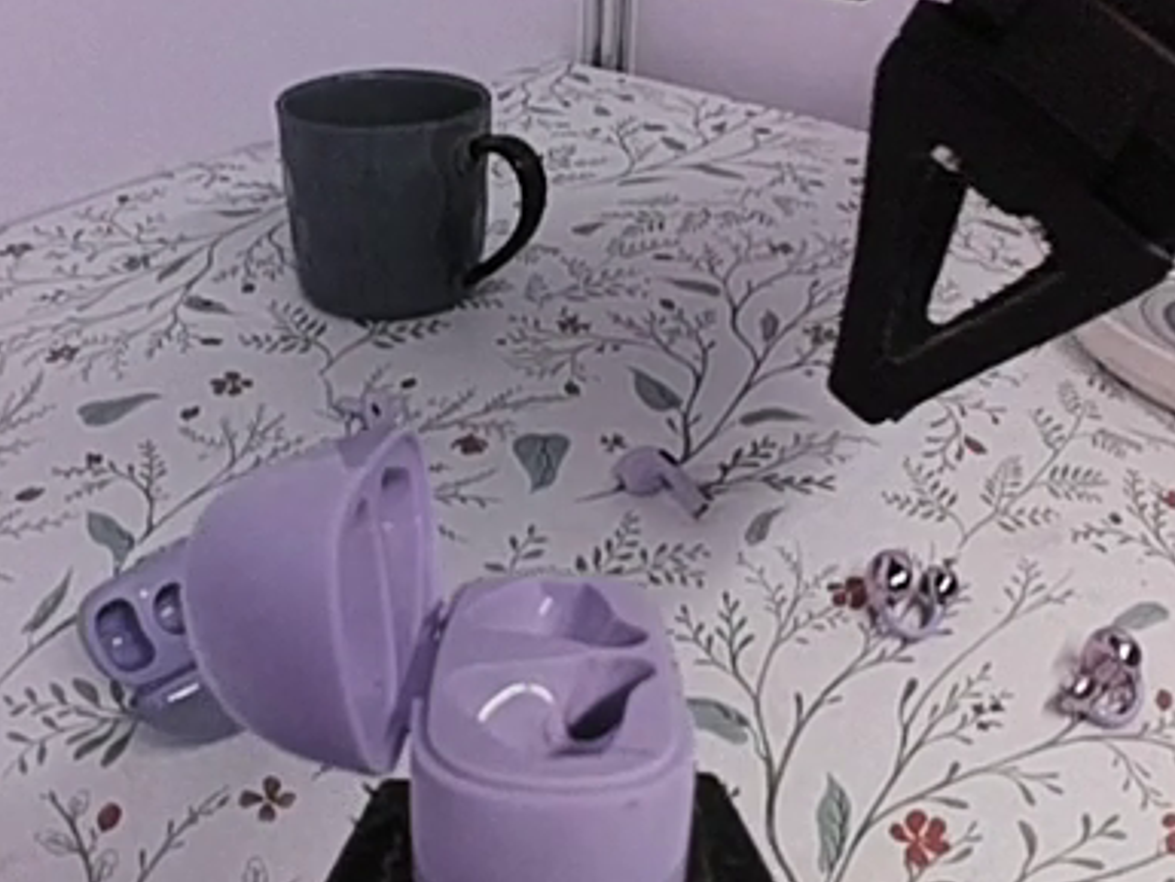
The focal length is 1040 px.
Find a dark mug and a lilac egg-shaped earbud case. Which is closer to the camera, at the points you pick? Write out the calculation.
Dark mug: at (386, 148), depth ≈ 39.1 cm
Lilac egg-shaped earbud case: at (535, 703), depth ≈ 7.2 cm
Depths: 7.2 < 39.1
Closer: lilac egg-shaped earbud case
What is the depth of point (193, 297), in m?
0.450
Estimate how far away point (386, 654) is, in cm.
7.3
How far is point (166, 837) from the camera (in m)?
0.205
